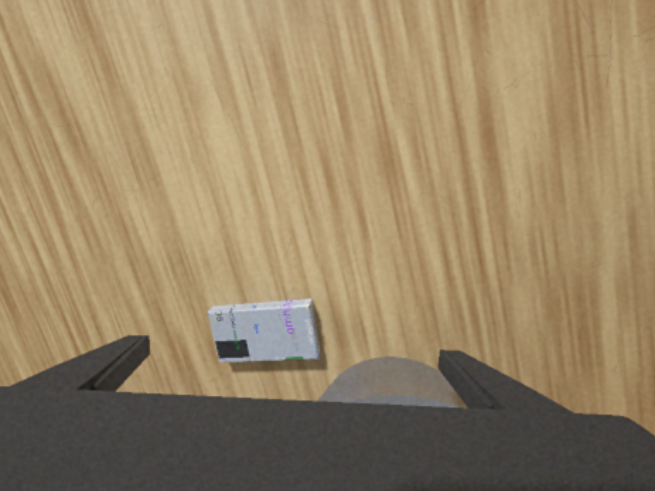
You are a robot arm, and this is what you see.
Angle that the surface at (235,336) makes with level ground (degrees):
0
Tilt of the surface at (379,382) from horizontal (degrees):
74
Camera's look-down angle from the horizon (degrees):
74
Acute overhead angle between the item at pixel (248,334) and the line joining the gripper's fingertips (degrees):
12
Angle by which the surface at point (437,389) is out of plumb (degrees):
16
